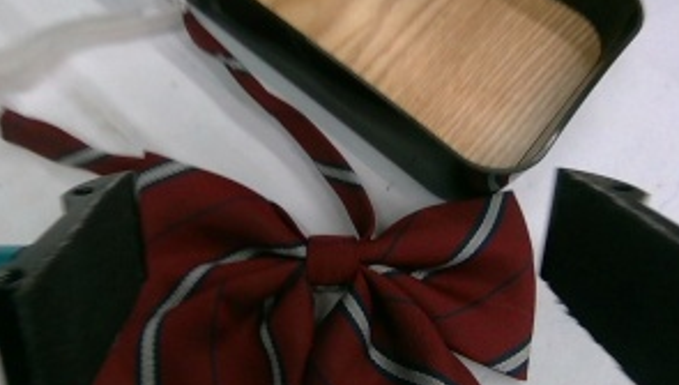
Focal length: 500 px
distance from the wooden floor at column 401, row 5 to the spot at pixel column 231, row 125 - 0.081 m.
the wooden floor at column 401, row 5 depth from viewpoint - 0.194 m.
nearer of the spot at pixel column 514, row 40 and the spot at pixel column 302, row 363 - The spot at pixel column 302, row 363.
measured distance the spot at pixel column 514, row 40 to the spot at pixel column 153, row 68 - 0.137 m.
